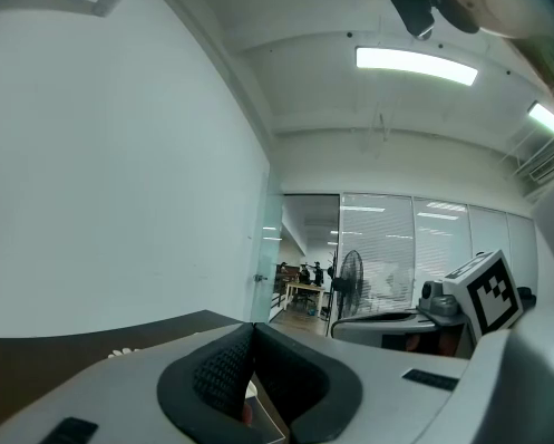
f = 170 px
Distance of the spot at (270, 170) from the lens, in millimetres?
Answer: ~2486 millimetres
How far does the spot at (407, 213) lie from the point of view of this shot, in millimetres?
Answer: ~2605 millimetres
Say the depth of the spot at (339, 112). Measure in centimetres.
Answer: ~282.8 centimetres
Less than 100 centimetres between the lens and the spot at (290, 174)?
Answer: nope
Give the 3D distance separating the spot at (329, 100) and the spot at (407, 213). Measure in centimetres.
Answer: ~230.2 centimetres
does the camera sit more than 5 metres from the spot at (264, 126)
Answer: nope
